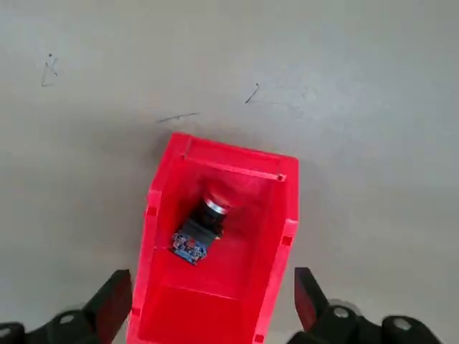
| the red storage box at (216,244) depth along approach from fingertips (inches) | 5 |
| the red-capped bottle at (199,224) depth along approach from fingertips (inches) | 4 |
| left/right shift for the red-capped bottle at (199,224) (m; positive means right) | -0.02 |
